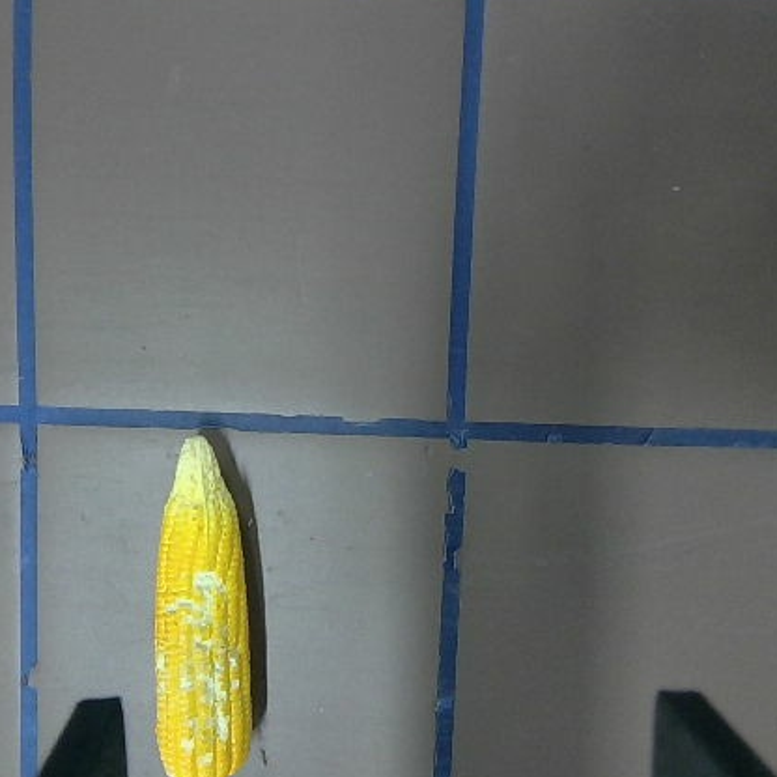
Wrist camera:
Q1. What forward distance along the approach axis separates the fingertips from the corn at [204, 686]? I need it in centimeters.
A1. 28.8 centimetres.

Q2. How far left/right must the TCP travel to sit in line with the corn? I need it in centimeters.
A2. 7.2 centimetres left.

